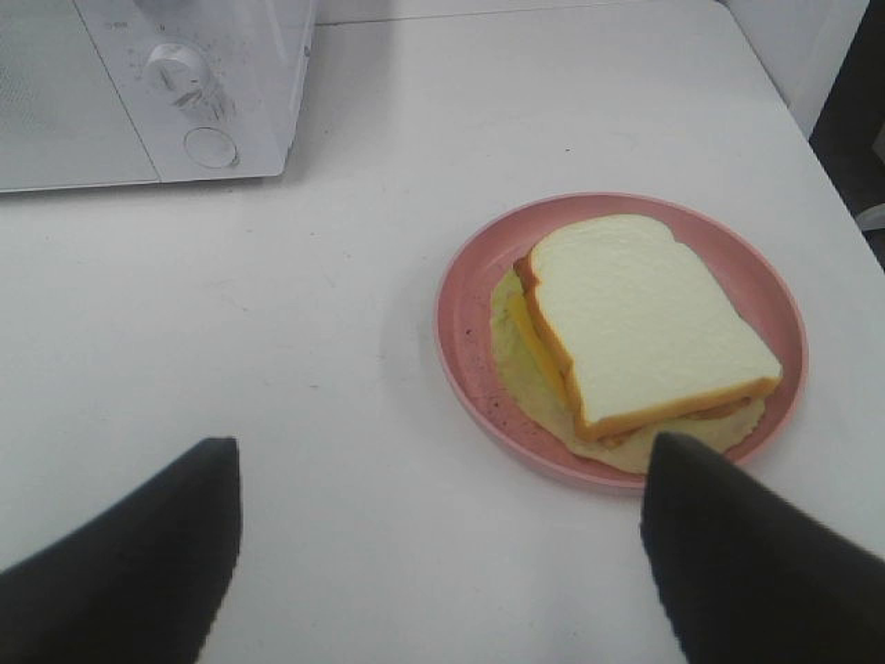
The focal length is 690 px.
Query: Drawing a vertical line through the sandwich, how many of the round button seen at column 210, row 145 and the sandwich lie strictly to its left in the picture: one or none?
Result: one
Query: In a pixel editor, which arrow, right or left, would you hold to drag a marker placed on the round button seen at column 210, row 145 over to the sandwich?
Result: right
